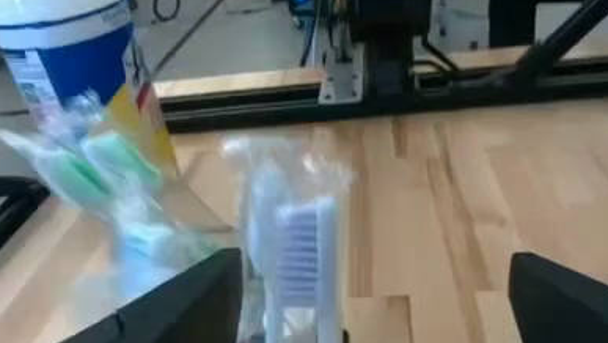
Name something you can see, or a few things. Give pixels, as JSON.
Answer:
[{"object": "wrapped toothbrushes", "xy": [297, 272]}]

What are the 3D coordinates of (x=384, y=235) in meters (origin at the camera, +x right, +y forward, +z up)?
(0.070, 0.441, -0.056)

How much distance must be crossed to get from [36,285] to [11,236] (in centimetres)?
10.2

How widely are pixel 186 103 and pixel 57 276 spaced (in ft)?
1.137

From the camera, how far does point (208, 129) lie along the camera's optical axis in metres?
0.695

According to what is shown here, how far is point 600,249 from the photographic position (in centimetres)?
38.4

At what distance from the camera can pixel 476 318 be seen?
343 millimetres

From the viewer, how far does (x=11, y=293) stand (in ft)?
1.453

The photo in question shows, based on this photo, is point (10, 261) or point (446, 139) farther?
point (446, 139)

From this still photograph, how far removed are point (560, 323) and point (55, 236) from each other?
520 mm

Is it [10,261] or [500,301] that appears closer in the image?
[500,301]

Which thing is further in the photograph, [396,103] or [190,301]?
[396,103]

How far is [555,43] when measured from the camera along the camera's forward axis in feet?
1.973

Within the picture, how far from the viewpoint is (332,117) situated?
0.664 m

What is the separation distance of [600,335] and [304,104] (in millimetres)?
613

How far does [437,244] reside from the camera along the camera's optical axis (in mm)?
417

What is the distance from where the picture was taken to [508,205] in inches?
17.77

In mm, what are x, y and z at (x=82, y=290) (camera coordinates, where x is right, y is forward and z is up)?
(-185, 433, -100)
